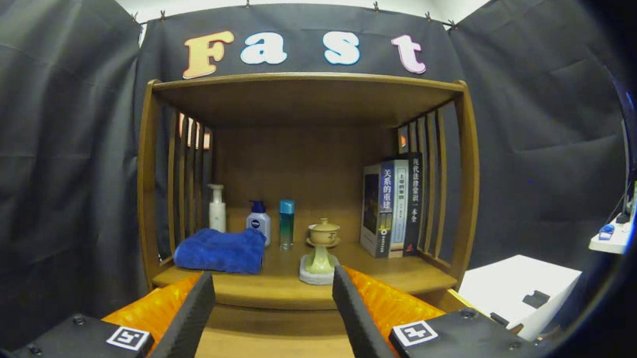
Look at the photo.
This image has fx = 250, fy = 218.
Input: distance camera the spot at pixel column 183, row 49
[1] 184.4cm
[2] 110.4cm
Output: [2]
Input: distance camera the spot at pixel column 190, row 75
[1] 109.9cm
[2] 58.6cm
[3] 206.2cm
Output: [1]
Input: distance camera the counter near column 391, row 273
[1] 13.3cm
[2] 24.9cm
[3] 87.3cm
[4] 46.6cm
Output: [4]
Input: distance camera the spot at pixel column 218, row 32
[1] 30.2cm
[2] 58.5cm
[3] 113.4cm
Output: [3]
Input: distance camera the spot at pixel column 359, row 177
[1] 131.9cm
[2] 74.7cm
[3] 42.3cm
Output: [2]
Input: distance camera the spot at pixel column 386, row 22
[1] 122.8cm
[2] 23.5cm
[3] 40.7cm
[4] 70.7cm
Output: [1]
